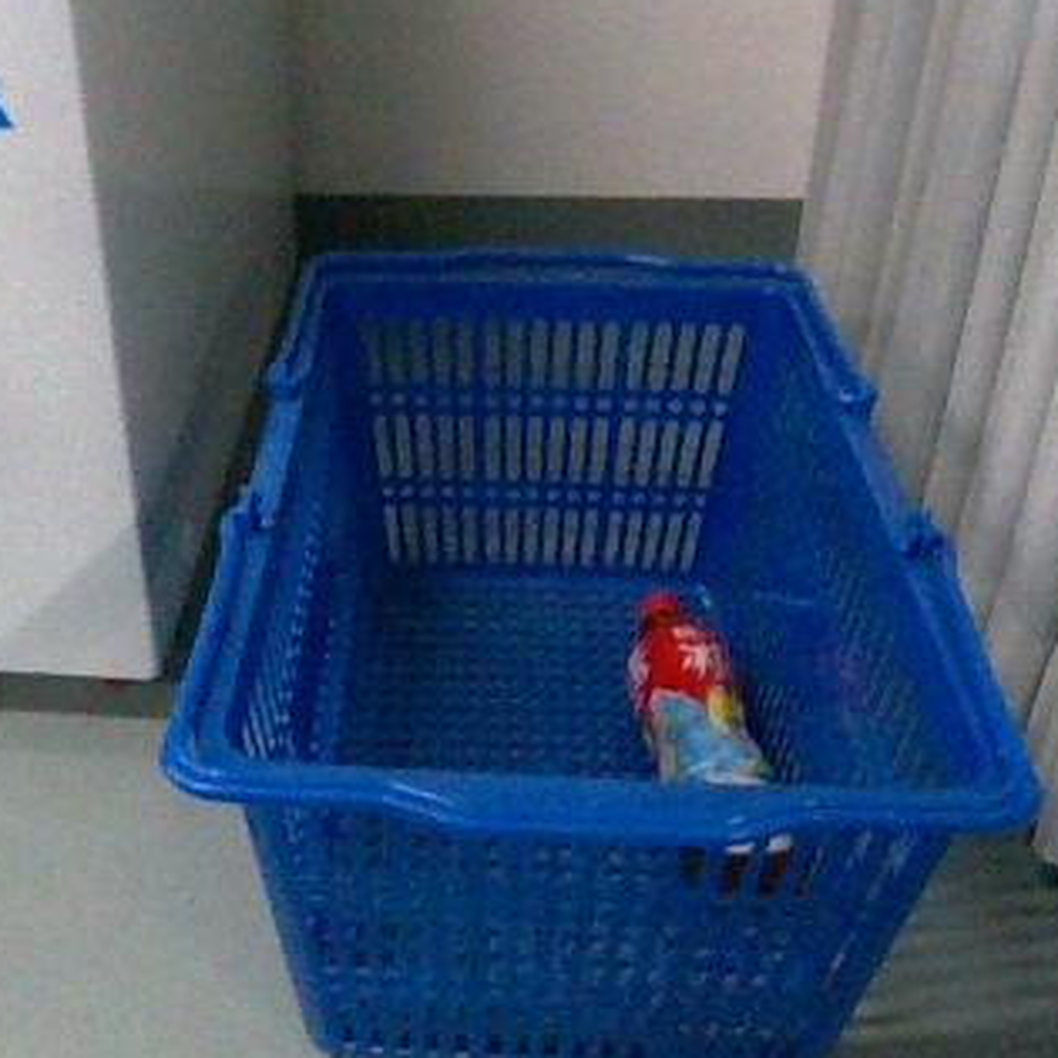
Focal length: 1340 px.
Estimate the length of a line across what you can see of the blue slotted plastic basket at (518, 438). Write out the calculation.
Real size ≈ 32.9 cm
Edges: (198, 643), (996, 688)
Apparent size = √((996 − 198)² + (688 − 643)²) = 799 px
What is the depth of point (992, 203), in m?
0.768
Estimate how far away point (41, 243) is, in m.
0.633
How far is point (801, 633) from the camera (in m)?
0.726
